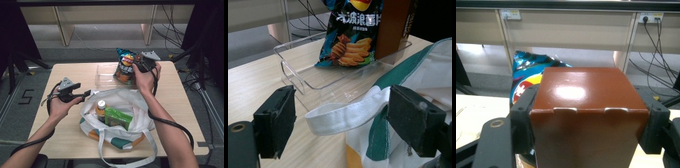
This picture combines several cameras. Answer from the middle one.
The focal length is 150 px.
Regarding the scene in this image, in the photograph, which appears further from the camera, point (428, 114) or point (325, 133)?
point (325, 133)

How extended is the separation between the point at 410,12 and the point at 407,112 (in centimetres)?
26.6

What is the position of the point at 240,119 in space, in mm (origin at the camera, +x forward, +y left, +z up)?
(249, 172, -62)

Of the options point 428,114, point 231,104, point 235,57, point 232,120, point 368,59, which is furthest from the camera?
point 235,57

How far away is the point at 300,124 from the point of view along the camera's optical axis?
25.4 cm

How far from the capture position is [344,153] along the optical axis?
0.224m

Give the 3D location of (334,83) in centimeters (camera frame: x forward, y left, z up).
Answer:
(21.5, 0.8, 0.1)

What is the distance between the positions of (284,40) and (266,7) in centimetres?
42.8

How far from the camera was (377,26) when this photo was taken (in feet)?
1.032

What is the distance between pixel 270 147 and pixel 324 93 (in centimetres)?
15.9

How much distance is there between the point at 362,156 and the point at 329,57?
0.783 ft

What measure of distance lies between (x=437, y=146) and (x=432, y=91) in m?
0.243

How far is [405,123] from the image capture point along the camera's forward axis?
3.29 inches

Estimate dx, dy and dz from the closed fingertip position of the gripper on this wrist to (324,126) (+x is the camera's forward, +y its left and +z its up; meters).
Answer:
(0.047, 0.019, -0.037)

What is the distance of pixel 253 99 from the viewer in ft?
0.937

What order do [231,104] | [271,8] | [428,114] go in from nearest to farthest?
[428,114], [231,104], [271,8]

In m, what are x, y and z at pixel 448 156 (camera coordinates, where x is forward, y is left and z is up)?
(0.062, -0.042, -0.029)

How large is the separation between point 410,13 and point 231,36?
2.218m

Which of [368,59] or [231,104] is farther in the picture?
[368,59]

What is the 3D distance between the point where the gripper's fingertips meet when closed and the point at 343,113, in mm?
46

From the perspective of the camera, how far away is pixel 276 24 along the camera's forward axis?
1.674 metres

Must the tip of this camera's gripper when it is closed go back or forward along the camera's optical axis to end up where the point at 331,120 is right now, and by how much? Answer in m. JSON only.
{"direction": "forward", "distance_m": 0.043}

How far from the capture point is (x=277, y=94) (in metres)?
0.082

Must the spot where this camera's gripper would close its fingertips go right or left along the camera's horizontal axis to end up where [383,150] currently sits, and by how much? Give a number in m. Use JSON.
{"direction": "right", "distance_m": 0.030}

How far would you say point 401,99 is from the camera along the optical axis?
86 millimetres

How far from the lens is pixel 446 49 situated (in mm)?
226
